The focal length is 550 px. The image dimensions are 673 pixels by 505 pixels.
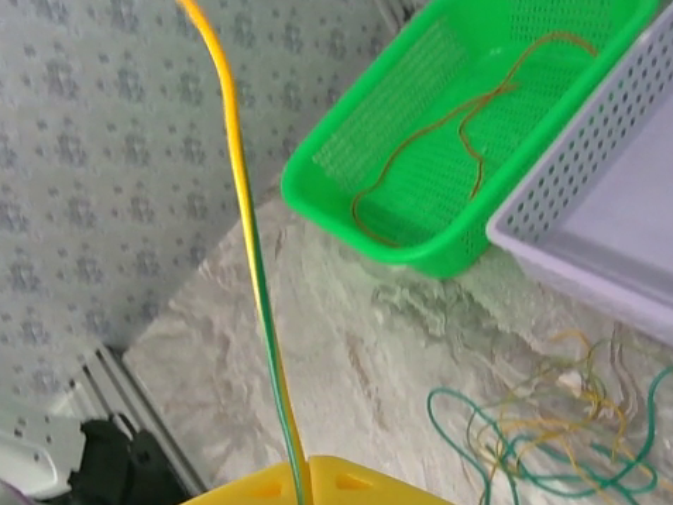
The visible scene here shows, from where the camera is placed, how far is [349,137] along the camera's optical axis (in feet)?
2.224

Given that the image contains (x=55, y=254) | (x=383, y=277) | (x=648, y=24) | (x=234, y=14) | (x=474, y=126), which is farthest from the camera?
(x=234, y=14)

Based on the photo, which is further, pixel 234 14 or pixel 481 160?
pixel 234 14

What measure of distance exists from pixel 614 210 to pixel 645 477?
23.5cm

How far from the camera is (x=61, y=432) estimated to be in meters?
0.475

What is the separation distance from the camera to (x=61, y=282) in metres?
0.751

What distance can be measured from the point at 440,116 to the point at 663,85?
0.242 meters

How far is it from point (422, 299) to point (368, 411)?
0.126 meters

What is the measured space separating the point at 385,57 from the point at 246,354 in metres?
0.394

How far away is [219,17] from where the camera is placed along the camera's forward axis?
771mm

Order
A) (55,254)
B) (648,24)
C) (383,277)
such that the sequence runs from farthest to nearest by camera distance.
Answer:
(55,254) → (383,277) → (648,24)

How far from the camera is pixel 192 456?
0.605m

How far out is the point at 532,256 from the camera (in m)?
0.440

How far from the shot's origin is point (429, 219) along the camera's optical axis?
620 mm

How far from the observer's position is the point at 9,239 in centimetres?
69.0

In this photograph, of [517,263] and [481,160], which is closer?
[517,263]

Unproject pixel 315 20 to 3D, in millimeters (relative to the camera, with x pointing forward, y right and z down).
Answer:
(868, -34, -359)

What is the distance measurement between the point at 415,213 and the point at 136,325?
487 millimetres

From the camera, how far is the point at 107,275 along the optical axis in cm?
79.3

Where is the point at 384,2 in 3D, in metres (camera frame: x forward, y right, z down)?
(0.923, 0.077, -0.409)

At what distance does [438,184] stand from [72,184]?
0.474m

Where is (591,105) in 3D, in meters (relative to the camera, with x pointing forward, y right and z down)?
(0.496, 0.221, -0.127)

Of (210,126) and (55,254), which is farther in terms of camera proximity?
(210,126)
